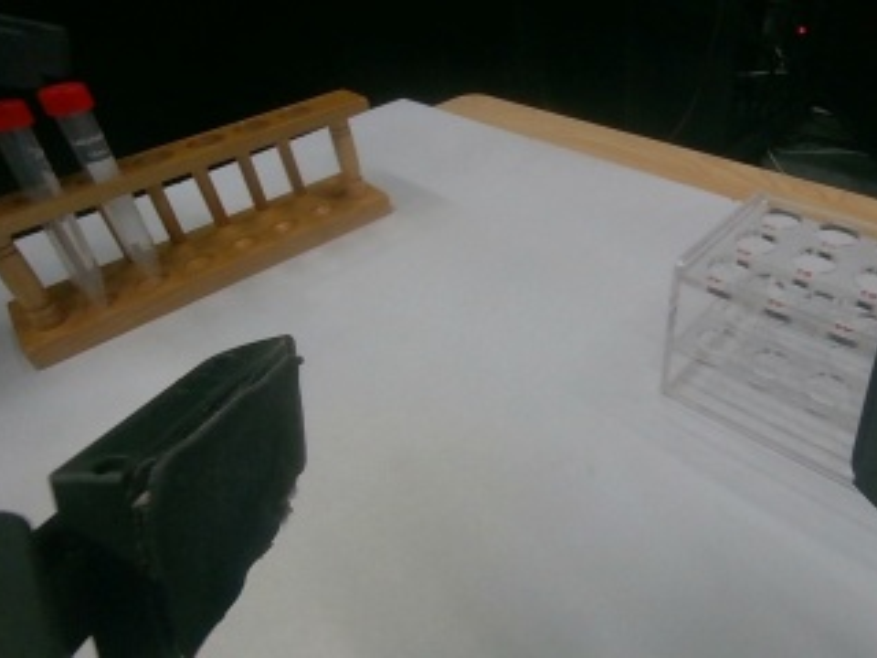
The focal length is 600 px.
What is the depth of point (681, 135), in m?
1.553
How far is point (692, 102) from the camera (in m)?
1.511
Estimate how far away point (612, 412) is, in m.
0.277
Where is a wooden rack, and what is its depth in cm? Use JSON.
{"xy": [212, 253], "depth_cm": 39.5}
